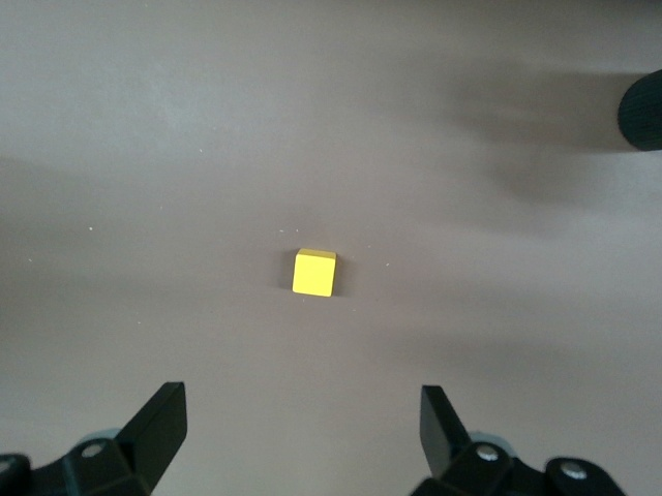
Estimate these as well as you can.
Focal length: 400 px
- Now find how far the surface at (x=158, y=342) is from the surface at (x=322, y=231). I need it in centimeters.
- Approximately 29.0 cm.
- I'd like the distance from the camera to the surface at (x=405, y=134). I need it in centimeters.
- Approximately 52.2 cm.
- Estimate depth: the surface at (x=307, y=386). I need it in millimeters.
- Approximately 585 mm.
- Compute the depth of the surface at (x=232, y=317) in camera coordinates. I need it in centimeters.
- Approximately 57.1 cm.
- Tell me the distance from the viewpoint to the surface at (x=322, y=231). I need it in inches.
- Approximately 21.5 in.
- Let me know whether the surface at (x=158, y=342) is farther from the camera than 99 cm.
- No.
